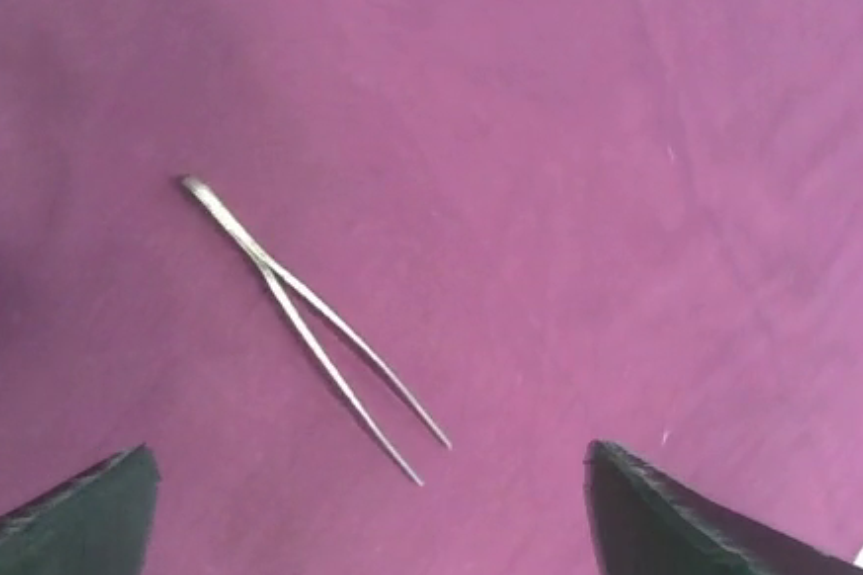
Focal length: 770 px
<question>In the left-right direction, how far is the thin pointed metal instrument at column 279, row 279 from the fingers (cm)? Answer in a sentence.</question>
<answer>The left/right gap between the gripper fingers and the thin pointed metal instrument at column 279, row 279 measures 3.0 cm to the left.</answer>
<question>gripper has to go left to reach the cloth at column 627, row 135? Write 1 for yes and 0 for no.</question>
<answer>0</answer>
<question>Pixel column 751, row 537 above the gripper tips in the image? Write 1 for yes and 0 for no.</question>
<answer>0.</answer>
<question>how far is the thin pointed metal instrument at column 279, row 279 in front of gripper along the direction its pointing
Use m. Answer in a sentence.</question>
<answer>The approach depth from the fingertips to the thin pointed metal instrument at column 279, row 279 is about 0.077 m.</answer>
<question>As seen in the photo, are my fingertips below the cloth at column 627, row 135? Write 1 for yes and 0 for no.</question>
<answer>1.</answer>
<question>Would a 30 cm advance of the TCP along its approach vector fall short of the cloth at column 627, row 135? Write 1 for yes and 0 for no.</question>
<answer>0</answer>
